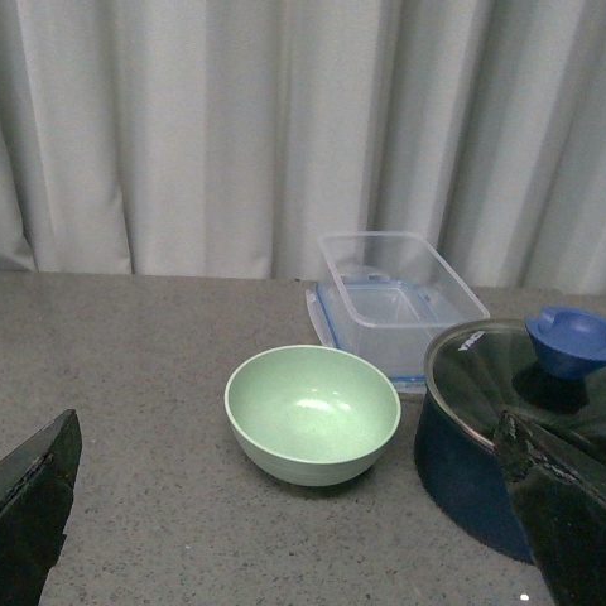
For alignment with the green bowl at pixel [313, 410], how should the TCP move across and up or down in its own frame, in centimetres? 6.0 to the right, 23.4 down
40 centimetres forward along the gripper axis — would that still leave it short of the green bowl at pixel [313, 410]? no
